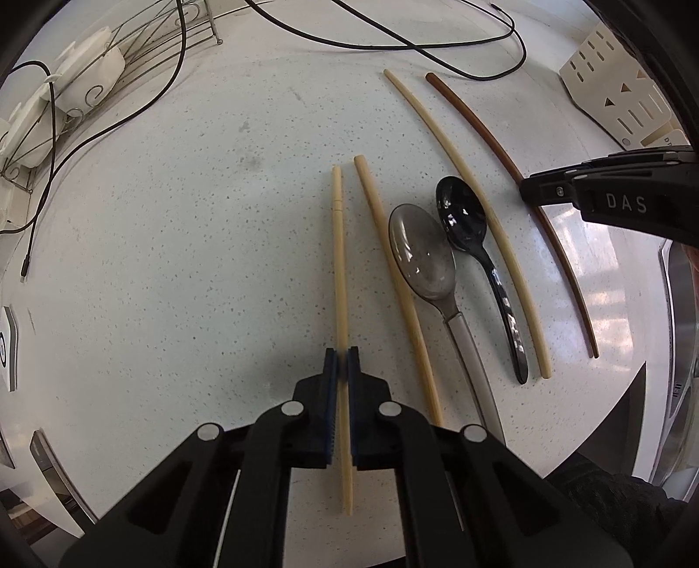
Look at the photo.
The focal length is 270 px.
Find the distance between the spot at <340, 431> and the pale chopstick located at <339, 271>.
Roughly 3.3 inches
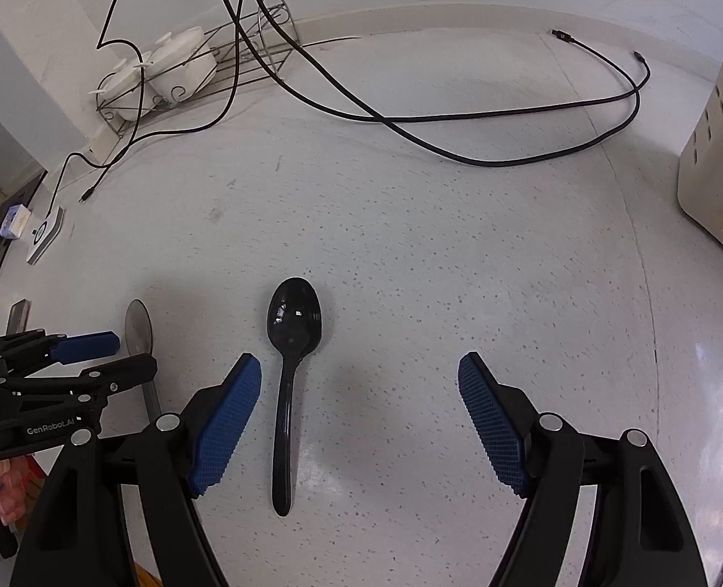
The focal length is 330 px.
Find the distance between the countertop located at <469, 258> and the black spoon located at <289, 365>.
Roughly 4.4 inches
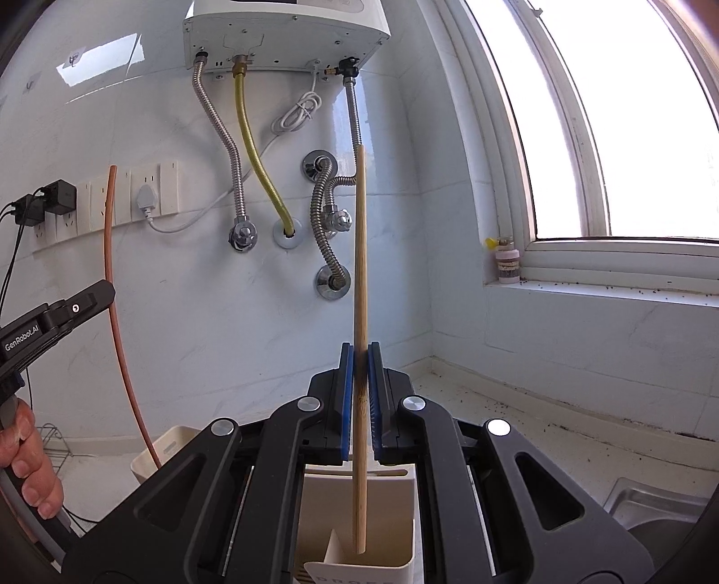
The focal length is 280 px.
Find the distance between the spot at <544, 85> and the spot at <191, 148>.
Roughly 25.0 inches
